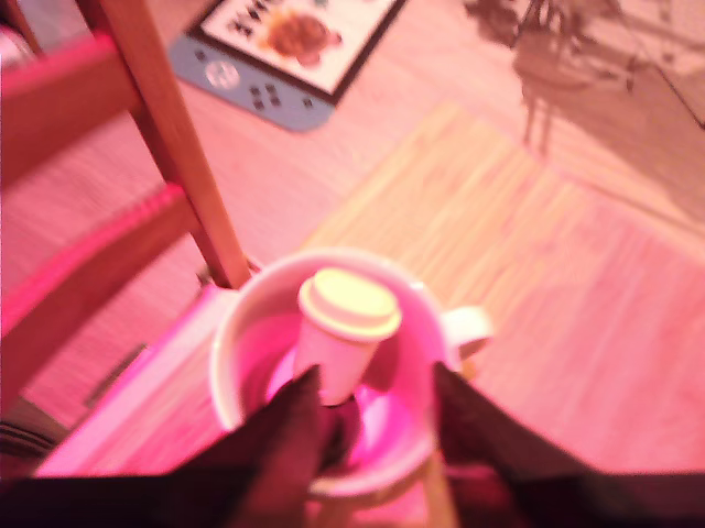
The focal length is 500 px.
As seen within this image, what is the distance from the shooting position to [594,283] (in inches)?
11.06

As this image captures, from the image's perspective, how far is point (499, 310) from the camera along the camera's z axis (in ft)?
0.872

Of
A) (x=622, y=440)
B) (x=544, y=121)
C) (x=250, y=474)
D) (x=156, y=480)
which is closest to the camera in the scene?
(x=156, y=480)

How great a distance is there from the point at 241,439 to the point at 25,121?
0.273 metres

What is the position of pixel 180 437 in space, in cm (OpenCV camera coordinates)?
(-7.7, 7.4, 21.8)

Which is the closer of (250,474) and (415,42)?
(250,474)

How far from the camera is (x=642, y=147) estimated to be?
136.8 centimetres

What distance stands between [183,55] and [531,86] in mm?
934

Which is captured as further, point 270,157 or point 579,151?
point 579,151

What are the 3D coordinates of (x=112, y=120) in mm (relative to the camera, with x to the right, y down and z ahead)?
(-154, -94, 317)

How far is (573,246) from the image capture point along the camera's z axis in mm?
289

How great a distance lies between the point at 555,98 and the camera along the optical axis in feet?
4.580

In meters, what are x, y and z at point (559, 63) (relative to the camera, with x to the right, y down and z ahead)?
(0.591, -0.600, 1.458)

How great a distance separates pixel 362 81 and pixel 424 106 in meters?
0.173

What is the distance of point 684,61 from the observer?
155.6cm

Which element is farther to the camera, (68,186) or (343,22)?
(343,22)

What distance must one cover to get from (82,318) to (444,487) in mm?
304

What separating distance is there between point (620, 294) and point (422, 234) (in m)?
0.116

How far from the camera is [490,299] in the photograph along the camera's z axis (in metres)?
0.268

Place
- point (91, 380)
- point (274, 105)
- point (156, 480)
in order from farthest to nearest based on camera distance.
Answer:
1. point (274, 105)
2. point (91, 380)
3. point (156, 480)

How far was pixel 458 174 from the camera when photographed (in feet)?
0.988

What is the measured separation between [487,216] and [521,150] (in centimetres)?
5.8

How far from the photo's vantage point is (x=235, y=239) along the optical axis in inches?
19.22
